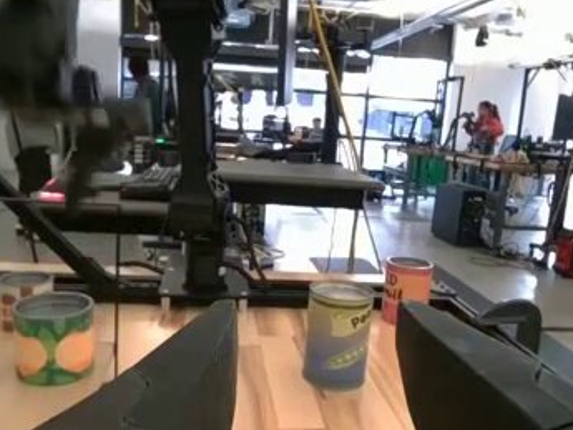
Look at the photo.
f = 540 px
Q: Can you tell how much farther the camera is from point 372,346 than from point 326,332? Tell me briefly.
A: Point 372,346 is farther by 12.0 centimeters.
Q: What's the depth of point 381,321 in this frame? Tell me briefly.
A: Its depth is about 75.1 centimeters.
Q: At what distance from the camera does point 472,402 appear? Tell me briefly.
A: Roughly 7.9 centimeters.
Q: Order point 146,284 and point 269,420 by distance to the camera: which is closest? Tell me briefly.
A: Point 269,420 is nearer the lens.
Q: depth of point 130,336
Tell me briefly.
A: 63.6 centimeters from the camera.
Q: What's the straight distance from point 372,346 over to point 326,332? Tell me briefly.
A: Roughly 14.4 centimeters.
